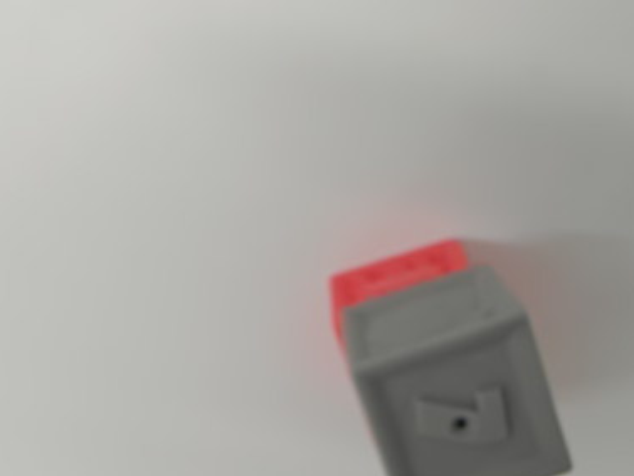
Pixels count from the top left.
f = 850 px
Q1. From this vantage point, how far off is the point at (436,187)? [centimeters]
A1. approx. 34.2 cm

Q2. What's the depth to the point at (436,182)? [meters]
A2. approx. 0.342 m

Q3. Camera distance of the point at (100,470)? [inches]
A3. approx. 14.7 in

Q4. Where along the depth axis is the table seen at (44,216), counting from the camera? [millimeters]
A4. approx. 344 mm

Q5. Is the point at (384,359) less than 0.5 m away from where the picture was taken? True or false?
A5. true

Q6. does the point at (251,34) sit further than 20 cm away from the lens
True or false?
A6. true

